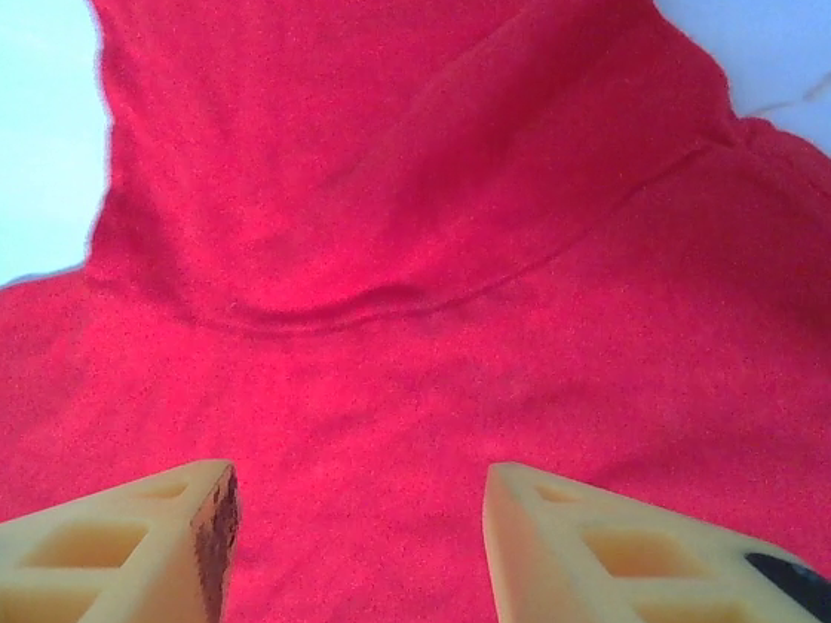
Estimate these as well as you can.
As viewed from the wrist camera, by how much is the sleeve seen at <371, 119> above or below the gripper's line?
39 mm up.
How far should the hand move laterally to line up with the sleeve seen at <371, 119>?
3 mm right.
how far do I still have to push forward to be even with the sleeve seen at <371, 119>
99 mm.
